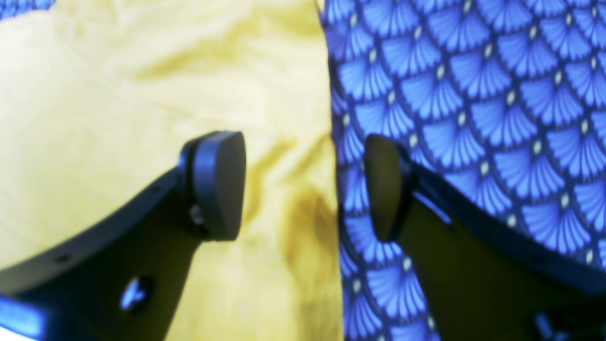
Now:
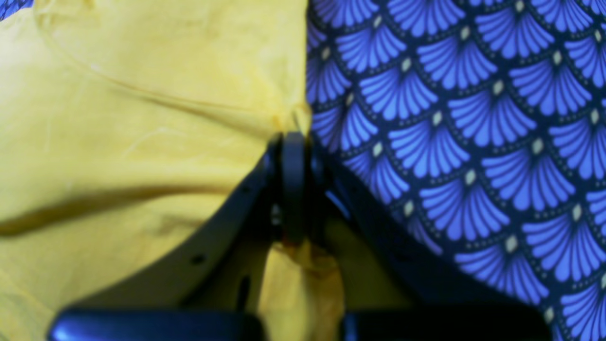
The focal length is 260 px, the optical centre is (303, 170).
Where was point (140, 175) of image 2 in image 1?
hidden
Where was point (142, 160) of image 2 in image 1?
hidden
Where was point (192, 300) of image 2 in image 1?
on the gripper
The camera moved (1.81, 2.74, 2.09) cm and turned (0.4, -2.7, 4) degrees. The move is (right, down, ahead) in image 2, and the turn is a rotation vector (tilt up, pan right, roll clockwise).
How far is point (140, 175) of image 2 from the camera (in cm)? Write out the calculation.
In image 1: hidden, so can't triangulate
Estimated depth ≈ 11.7 cm
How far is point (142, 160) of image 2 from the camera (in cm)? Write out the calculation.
In image 1: hidden, so can't triangulate
Estimated depth ≈ 12.0 cm
